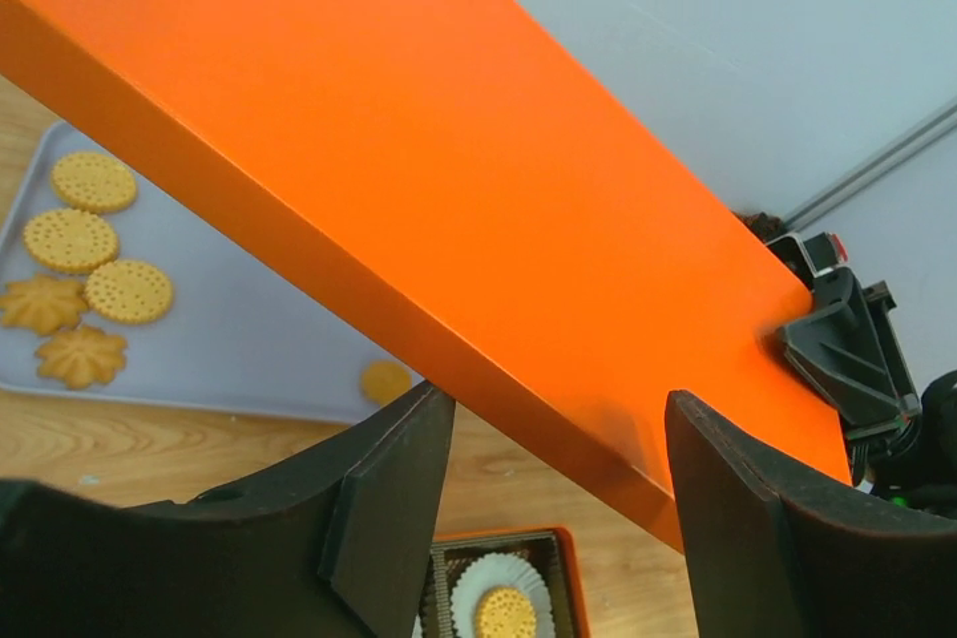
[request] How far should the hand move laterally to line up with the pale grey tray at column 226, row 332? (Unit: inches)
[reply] left 9.7 in
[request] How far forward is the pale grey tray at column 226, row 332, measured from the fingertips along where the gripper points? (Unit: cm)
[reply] 17.6 cm
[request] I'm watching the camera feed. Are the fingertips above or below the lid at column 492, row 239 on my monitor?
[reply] below
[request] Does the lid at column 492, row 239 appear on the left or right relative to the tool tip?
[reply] left
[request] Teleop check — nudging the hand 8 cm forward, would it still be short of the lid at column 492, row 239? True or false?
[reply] false
